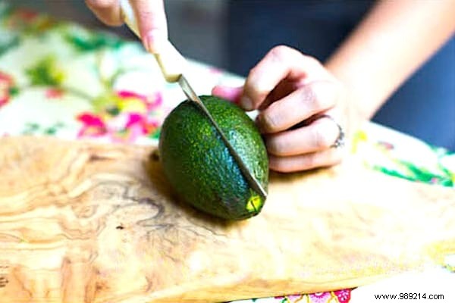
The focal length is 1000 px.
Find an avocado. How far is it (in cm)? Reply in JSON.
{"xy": [214, 159], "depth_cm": 63.4}
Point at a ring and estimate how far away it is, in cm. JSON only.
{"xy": [340, 133], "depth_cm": 69.6}
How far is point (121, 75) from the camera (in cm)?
85.0
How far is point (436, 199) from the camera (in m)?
0.677
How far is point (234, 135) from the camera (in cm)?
63.9
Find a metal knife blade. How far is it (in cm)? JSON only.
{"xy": [224, 139], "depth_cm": 63.5}
